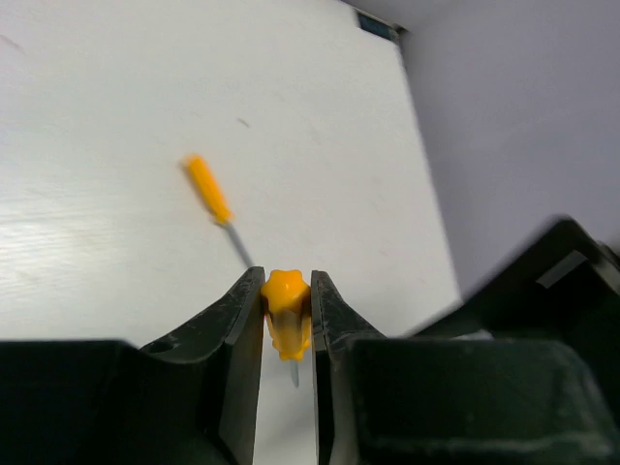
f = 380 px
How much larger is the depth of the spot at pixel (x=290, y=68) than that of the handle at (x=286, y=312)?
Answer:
358 mm
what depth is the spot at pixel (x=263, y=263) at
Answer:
400 mm
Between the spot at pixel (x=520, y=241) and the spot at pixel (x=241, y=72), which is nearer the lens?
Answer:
the spot at pixel (x=241, y=72)
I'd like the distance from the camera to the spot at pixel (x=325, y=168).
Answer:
492 mm
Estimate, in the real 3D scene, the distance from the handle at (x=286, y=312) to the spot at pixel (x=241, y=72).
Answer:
375 mm
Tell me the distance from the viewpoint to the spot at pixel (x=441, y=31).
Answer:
696 mm
